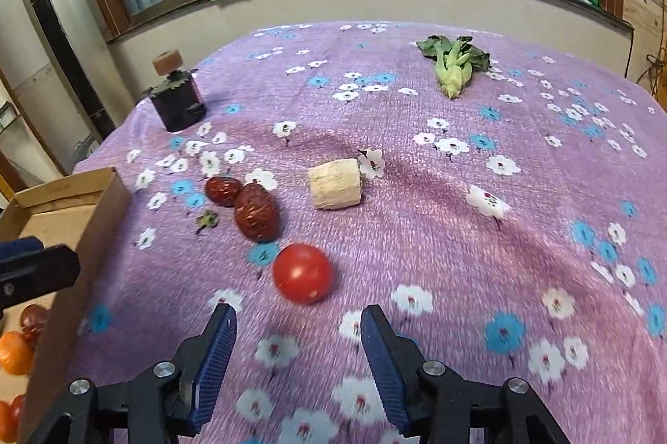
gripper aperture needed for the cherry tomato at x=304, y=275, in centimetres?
The width across the cherry tomato at x=304, y=275 works out to 2.8 centimetres.

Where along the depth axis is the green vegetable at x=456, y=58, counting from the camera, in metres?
The green vegetable at x=456, y=58 appears at a camera distance of 0.267 metres.

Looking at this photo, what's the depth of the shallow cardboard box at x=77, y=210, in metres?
The distance between the lens and the shallow cardboard box at x=77, y=210 is 0.258 metres.

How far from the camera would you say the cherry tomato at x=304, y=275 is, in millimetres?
The camera is separated from the cherry tomato at x=304, y=275 by 141 millimetres.

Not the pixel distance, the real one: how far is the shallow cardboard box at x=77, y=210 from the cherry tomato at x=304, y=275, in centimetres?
The shallow cardboard box at x=77, y=210 and the cherry tomato at x=304, y=275 are 26.6 centimetres apart.

